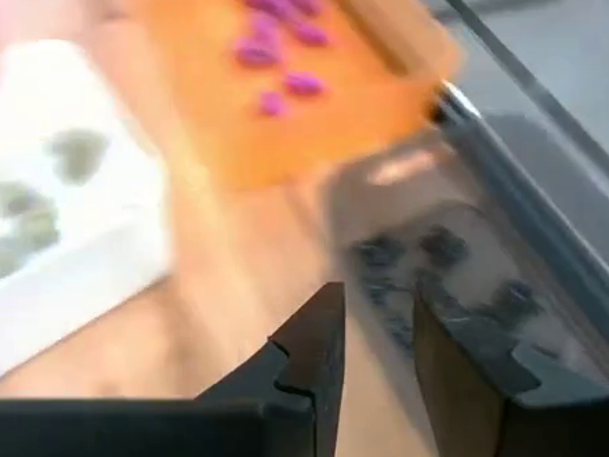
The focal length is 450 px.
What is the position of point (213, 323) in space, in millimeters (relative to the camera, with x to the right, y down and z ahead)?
(-53, 56, 270)

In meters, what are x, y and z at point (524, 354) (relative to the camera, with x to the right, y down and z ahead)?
(0.035, 0.020, 0.068)

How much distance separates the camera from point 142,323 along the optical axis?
0.884ft

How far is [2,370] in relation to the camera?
245 mm

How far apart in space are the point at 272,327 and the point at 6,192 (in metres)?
0.18

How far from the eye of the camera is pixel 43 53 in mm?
264

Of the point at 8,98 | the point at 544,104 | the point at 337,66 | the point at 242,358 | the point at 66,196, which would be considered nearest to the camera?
the point at 242,358

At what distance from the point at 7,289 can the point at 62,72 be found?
0.430 ft

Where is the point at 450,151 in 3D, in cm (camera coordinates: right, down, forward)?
(11.3, -6.0, 33.9)

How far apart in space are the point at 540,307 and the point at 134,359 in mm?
245

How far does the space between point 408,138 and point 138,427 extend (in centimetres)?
33.4

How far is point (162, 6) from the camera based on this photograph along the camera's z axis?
0.42 meters

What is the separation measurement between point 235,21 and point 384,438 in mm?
360

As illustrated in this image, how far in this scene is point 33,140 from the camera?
30.4cm

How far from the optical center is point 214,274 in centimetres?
28.6

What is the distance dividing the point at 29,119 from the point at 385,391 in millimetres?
271

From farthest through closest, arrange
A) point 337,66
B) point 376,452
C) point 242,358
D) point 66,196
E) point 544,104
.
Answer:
1. point 544,104
2. point 337,66
3. point 66,196
4. point 242,358
5. point 376,452

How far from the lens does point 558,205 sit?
0.816ft

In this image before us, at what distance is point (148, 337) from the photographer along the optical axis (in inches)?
10.43

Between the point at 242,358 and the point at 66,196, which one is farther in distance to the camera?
the point at 66,196

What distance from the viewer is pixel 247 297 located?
0.913 ft

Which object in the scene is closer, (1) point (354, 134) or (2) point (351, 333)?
(2) point (351, 333)
